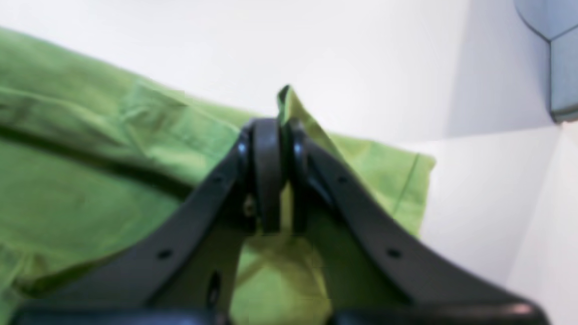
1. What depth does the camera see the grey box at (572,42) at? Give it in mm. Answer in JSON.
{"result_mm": 300}
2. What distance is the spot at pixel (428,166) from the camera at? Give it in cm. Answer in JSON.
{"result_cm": 23.2}
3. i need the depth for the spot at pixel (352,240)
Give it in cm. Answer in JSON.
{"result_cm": 6.4}
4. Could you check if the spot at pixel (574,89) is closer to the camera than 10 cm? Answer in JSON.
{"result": false}
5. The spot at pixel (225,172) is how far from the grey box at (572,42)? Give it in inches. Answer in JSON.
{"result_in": 16.3}
